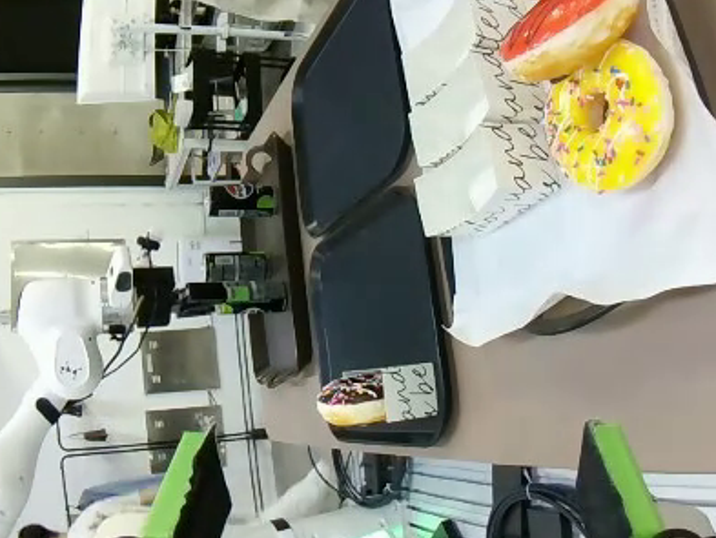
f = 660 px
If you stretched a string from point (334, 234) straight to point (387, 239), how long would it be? 15.2 cm
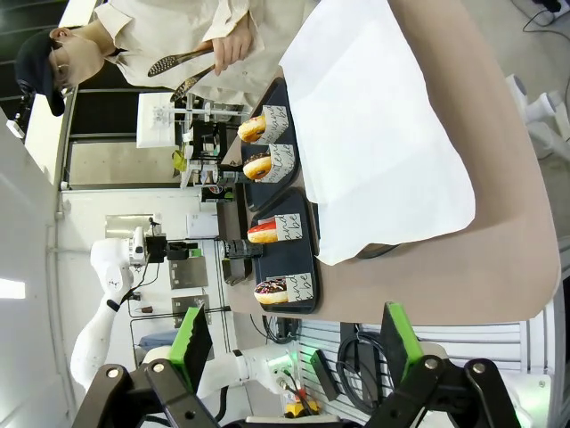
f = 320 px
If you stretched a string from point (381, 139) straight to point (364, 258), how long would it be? 16.5 cm
